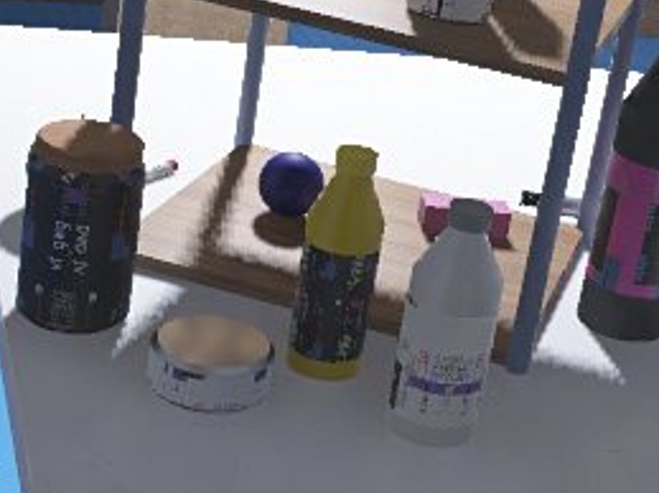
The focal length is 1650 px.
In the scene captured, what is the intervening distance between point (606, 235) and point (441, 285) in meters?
0.27

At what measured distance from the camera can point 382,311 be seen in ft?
4.24

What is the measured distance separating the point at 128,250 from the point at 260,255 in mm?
176

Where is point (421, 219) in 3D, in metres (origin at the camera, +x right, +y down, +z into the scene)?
(0.081, -0.023, 1.462)

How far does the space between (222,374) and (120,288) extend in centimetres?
13.3

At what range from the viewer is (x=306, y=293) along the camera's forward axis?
1183mm

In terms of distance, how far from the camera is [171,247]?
4.418 feet

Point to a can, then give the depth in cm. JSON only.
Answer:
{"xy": [209, 364], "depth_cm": 112.5}

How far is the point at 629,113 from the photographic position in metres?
1.28

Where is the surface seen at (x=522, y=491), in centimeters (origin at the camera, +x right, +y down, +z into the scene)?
(12.8, 16.3, 109.6)

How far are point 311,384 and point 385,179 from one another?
0.41m

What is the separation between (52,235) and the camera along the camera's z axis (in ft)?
3.87

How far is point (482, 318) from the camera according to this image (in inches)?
43.33

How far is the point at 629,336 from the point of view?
133.1 centimetres

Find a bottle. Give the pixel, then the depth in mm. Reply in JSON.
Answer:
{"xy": [446, 331], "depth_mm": 1099}

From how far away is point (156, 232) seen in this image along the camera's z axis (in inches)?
53.94
